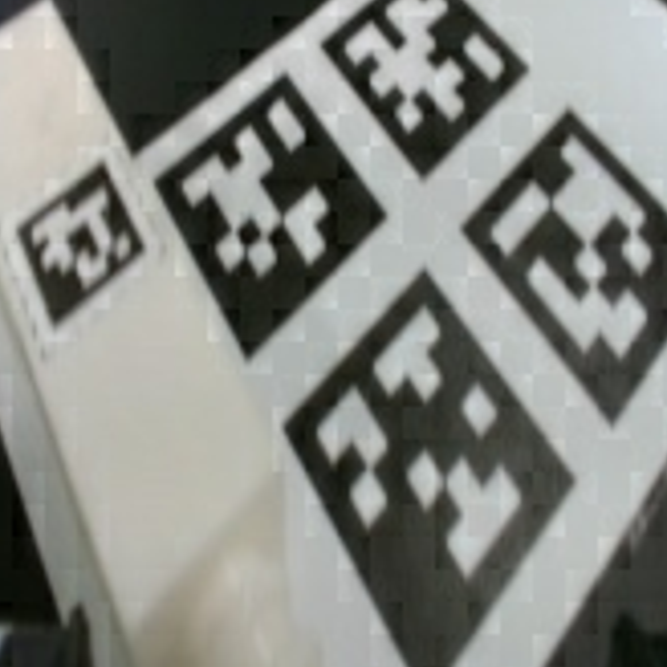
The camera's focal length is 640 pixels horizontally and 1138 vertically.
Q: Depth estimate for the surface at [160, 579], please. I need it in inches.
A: 4.1 inches
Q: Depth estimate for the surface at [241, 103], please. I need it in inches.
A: 7.8 inches
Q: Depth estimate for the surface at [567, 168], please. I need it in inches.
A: 7.4 inches
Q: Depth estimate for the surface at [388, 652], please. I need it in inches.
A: 5.2 inches
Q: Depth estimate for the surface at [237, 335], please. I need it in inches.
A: 6.4 inches
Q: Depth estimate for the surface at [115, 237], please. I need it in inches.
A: 5.3 inches
